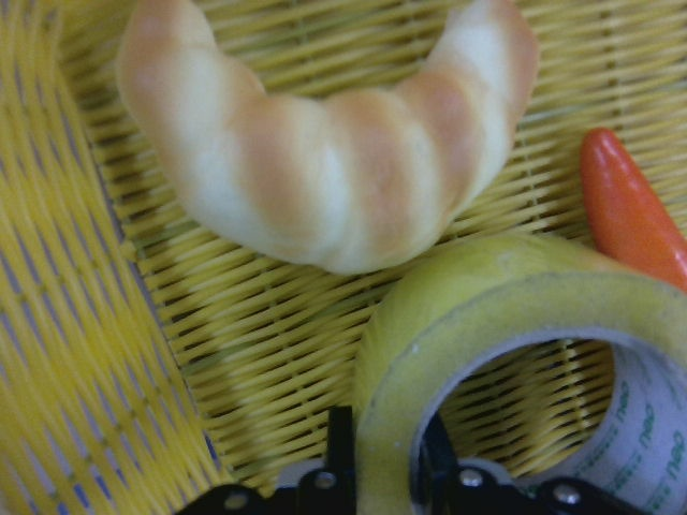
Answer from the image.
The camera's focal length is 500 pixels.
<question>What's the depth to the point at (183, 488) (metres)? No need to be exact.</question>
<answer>0.16 m.</answer>
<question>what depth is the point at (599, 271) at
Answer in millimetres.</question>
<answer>121 mm.</answer>
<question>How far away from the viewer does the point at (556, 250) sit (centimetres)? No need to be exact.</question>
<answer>14 cm.</answer>
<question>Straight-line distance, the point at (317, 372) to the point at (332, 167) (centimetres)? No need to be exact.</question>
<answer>8 cm.</answer>
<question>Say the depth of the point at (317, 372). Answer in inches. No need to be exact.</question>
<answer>7 in.</answer>
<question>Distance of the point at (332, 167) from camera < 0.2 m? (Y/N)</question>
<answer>Y.</answer>
